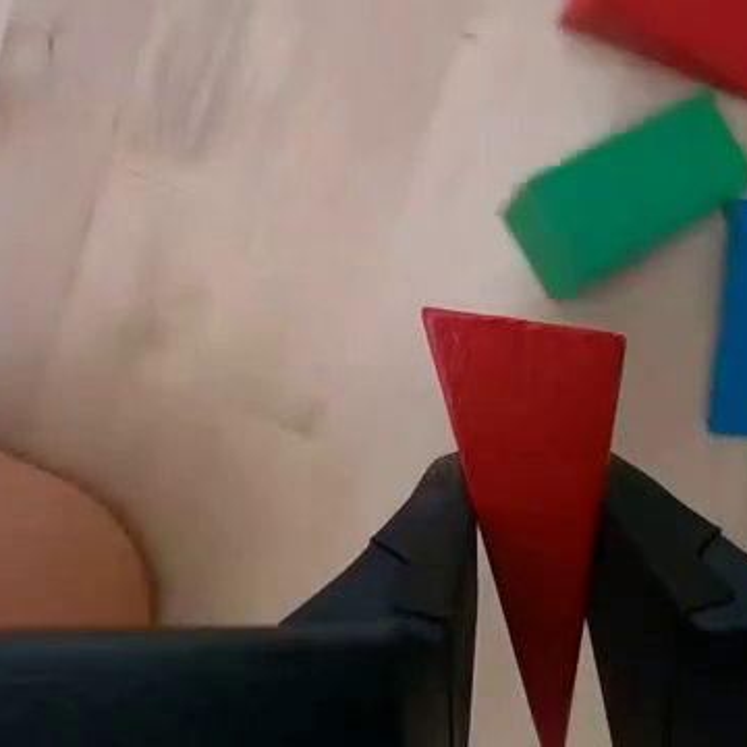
Does the green block @ (629, 191) measure more than 0.5 in in width? Answer in JSON. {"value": true}
i need to know: does the red wedge block @ (528, 467) go farther from the camera or closer to the camera when it's moved to the green block @ (629, 191)? Answer in JSON. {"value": "farther"}
To bring the red wedge block @ (528, 467) over to the green block @ (629, 191), does the robot need to move it down or up in the image? Answer in JSON. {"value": "up"}
